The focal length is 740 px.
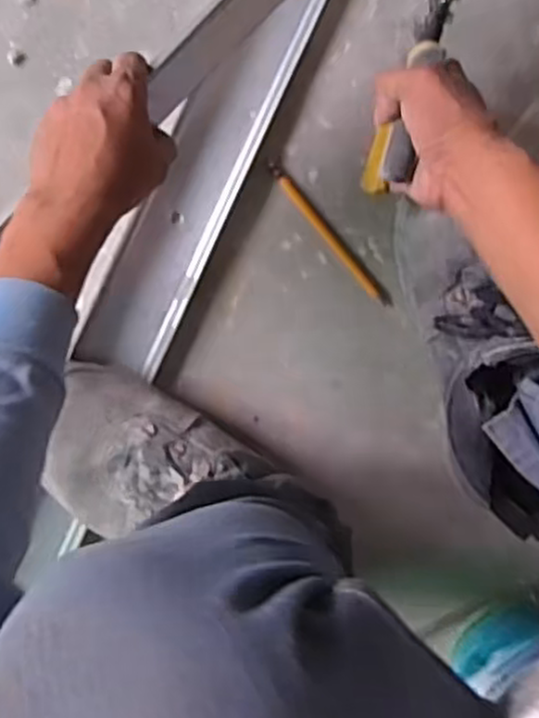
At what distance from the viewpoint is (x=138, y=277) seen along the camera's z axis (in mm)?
660

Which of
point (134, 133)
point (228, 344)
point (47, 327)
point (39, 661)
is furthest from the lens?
point (228, 344)

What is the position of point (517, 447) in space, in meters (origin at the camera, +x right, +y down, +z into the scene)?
(0.170, 0.055, 0.573)

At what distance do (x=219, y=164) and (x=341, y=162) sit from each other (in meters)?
0.11

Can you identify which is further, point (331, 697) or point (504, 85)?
point (504, 85)

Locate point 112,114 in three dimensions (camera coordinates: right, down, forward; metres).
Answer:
(-0.098, -0.154, 0.438)

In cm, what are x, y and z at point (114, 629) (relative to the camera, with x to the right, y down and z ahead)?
(-4.5, 7.4, 22.2)

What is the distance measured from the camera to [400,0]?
2.043 feet

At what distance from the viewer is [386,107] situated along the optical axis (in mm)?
498

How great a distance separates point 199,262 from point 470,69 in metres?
0.30

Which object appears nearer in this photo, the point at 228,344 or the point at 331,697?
the point at 331,697

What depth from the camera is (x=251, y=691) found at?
0.682 ft

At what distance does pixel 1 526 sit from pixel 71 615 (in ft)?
0.47

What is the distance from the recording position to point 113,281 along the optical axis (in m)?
0.65

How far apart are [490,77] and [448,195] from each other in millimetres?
233

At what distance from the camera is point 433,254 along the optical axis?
0.62m

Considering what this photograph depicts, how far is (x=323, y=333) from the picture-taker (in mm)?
682

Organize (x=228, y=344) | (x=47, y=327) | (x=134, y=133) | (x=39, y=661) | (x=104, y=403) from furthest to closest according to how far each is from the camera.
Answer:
(x=228, y=344) → (x=104, y=403) → (x=134, y=133) → (x=47, y=327) → (x=39, y=661)

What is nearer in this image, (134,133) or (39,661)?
(39,661)

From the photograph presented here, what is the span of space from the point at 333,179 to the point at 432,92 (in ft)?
0.61

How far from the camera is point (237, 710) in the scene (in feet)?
0.67

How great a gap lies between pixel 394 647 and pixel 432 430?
45.1 cm

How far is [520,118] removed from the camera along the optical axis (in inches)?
25.79
